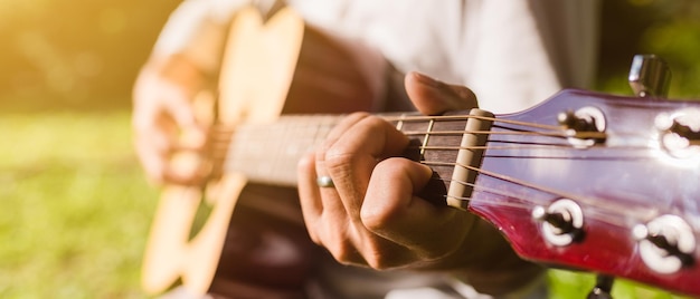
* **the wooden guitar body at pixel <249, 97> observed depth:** 48.3in
